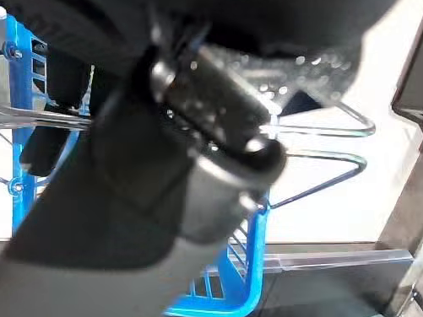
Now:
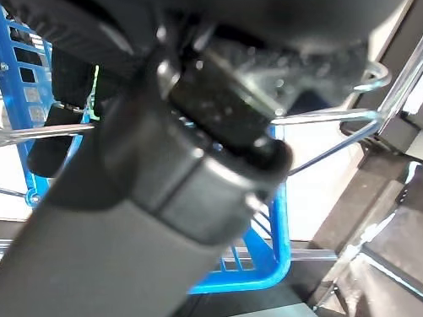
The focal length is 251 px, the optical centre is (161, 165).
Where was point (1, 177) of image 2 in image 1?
out of view
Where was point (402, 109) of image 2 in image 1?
out of view
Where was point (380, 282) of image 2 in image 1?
out of view
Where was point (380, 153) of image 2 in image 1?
out of view
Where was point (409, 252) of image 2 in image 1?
out of view
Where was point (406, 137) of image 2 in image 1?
out of view
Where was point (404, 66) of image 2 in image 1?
out of view
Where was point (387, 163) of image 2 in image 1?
out of view
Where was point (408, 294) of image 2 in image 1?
out of view
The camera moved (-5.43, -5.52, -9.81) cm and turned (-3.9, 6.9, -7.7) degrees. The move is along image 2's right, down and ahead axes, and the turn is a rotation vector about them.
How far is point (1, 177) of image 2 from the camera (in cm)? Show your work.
Same point in image 1: out of view, so can't triangulate
Depth by eye ≈ 58.4 cm
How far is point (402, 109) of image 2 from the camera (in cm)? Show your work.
Same point in image 1: out of view, so can't triangulate
Depth by eye ≈ 89.0 cm
